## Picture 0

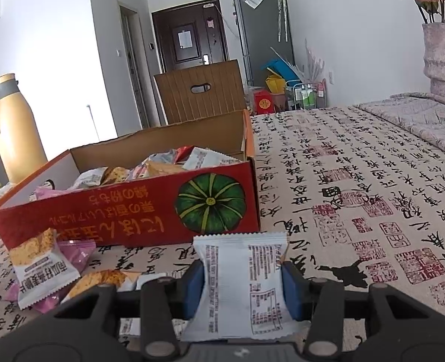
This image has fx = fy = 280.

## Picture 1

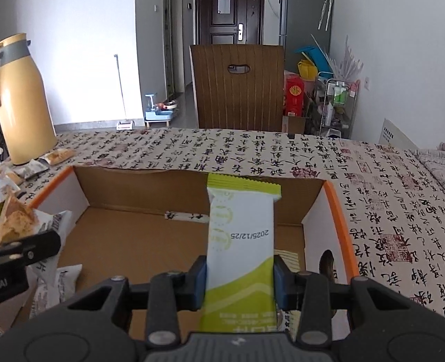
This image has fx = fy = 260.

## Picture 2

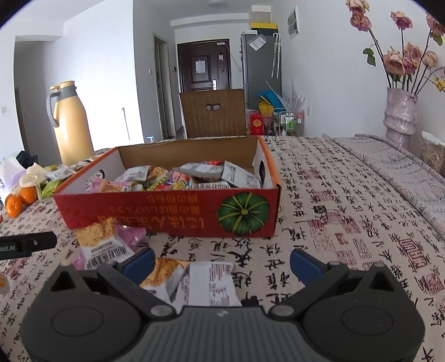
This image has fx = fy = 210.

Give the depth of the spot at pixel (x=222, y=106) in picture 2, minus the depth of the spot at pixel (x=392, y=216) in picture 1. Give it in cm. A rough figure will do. 85
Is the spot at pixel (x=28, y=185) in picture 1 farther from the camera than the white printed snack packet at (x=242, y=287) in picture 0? yes
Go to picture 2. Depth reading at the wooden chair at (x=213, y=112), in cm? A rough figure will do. 117
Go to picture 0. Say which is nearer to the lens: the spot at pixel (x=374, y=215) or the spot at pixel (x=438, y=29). spot at pixel (x=374, y=215)
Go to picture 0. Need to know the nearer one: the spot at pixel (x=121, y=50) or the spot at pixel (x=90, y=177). spot at pixel (x=90, y=177)
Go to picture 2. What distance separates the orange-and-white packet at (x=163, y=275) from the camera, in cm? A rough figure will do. 17
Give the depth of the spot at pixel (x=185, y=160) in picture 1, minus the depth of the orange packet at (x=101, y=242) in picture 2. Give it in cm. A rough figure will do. 27
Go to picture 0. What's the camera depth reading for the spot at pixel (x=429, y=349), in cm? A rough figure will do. 4
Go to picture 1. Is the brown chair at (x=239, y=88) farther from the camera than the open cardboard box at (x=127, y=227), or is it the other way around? brown chair
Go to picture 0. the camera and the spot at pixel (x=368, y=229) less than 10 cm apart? no
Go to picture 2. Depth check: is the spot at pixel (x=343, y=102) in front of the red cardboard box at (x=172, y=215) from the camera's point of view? no
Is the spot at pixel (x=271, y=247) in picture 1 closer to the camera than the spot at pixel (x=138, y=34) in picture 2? yes
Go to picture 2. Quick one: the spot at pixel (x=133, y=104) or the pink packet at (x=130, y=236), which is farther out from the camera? spot at pixel (x=133, y=104)
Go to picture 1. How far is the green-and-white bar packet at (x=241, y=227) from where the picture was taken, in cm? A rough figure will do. 15
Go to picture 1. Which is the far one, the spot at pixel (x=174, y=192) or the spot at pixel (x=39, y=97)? spot at pixel (x=39, y=97)
